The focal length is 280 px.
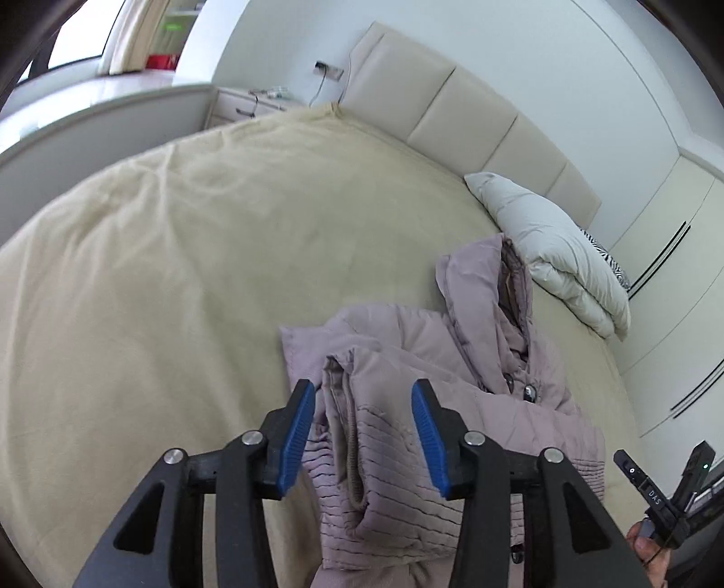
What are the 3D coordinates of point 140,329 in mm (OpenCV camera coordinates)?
(-161, 11, 154)

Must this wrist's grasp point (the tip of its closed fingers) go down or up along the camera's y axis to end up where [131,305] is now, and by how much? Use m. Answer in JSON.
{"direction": "up", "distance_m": 0.042}

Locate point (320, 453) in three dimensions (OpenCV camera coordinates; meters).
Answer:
(-0.024, 0.079, 0.143)

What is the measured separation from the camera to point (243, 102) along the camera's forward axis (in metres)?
1.033

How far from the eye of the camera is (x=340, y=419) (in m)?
0.143

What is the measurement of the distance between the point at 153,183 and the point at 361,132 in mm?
1053

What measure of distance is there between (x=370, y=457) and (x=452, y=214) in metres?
0.783

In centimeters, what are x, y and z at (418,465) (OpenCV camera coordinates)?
(2.8, 7.8, 12.6)

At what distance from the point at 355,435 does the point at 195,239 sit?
9.20 inches

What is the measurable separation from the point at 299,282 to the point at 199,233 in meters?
0.120

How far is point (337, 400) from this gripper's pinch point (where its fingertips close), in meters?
0.026

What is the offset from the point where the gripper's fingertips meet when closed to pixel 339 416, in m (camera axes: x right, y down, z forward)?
(-0.013, 0.021, 0.014)

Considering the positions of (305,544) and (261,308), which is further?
(261,308)

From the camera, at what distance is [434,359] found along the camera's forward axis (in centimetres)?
26.2

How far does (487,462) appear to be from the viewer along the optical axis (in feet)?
0.204

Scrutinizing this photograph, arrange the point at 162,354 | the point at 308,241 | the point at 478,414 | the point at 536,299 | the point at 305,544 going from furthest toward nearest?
the point at 536,299, the point at 308,241, the point at 478,414, the point at 162,354, the point at 305,544

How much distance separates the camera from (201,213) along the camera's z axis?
0.259 m

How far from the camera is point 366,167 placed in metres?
0.664

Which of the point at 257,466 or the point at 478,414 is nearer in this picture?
the point at 257,466

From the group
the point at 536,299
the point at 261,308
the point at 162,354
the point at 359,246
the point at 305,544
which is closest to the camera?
the point at 305,544

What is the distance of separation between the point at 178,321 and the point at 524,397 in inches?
14.83

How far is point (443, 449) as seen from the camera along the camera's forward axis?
71 millimetres

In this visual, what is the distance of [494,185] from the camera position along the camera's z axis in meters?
1.079

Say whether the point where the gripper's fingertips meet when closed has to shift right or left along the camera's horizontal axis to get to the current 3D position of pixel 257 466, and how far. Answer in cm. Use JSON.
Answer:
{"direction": "left", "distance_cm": 2.9}

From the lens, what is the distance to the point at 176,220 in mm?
234

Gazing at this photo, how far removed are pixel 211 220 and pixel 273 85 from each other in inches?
65.41

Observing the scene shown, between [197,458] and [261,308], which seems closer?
[197,458]
